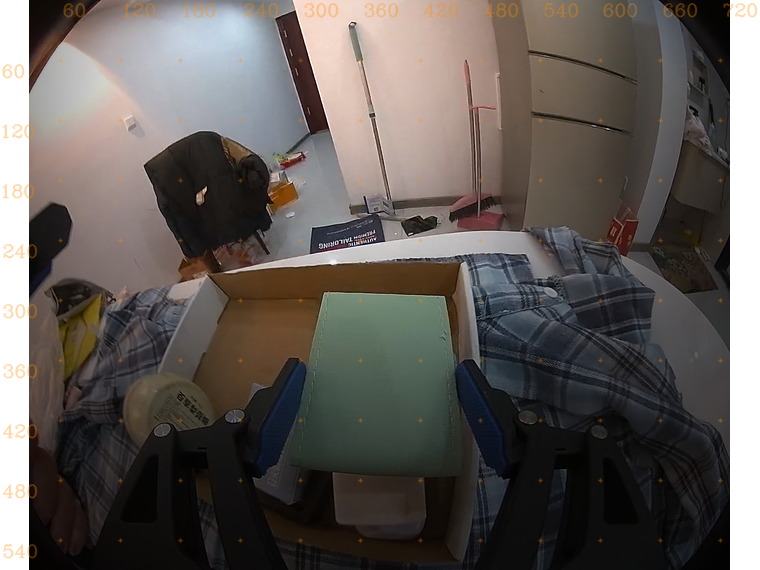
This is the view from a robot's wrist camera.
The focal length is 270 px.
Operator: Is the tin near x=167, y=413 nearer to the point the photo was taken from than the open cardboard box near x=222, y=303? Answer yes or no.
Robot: yes
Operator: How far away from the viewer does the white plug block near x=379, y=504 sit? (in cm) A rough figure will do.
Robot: approximately 10 cm
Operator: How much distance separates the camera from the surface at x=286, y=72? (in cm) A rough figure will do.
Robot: approximately 269 cm
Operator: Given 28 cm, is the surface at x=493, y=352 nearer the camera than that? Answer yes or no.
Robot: yes
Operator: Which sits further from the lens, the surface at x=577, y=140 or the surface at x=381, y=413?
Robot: the surface at x=577, y=140
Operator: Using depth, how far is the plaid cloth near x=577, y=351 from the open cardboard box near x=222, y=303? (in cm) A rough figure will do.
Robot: approximately 31 cm
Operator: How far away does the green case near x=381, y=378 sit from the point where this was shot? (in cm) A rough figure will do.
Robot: approximately 11 cm
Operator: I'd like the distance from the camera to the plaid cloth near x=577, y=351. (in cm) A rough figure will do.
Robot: approximately 13 cm
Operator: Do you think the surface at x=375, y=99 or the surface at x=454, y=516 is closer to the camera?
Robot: the surface at x=454, y=516
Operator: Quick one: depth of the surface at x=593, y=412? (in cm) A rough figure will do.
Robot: approximately 11 cm
